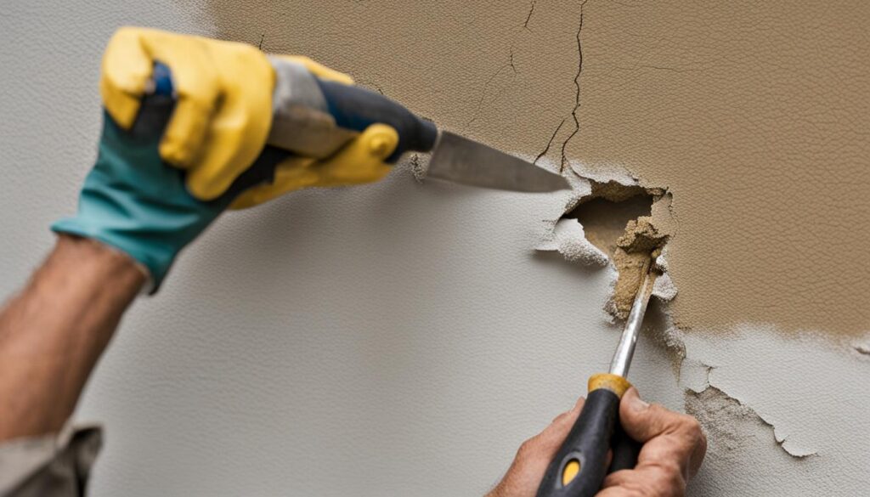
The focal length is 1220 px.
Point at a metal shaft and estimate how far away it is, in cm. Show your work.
Position in the image: (632, 327)
Edge pixels: (617, 374), (648, 267)
Size in the image = sqrt((648 - 617)**2 + (374 - 267)**2) = 111 px
Physical size ~ 8.2 cm
Distance = focal length * physical size / size in the image = 1220 * 8.2 / 111 = 90.1 cm
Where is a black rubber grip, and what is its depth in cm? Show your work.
Position in the image: (377, 111)
Edge pixels: (318, 83), (434, 144)
Size in the image = sqrt((434 - 318)**2 + (144 - 83)**2) = 131 px
Physical size ~ 8.7 cm
Distance = focal length * physical size / size in the image = 1220 * 8.7 / 131 = 81.0 cm
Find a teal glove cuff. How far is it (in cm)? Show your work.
Position in the image: (138, 201)
Edge pixels: (98, 155), (180, 250)
Size in the image = sqrt((180 - 98)**2 + (250 - 155)**2) = 125 px
Physical size ~ 7.8 cm
Distance = focal length * physical size / size in the image = 1220 * 7.8 / 125 = 76.1 cm
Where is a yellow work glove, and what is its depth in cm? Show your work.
Position in the image: (195, 145)
Edge pixels: (52, 226), (392, 127)
Size in the image = sqrt((392 - 52)**2 + (226 - 127)**2) = 354 px
Physical size ~ 22.0 cm
Distance = focal length * physical size / size in the image = 1220 * 22.0 / 354 = 75.8 cm
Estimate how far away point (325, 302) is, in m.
0.93
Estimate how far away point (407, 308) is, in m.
0.93
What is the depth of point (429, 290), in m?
0.93
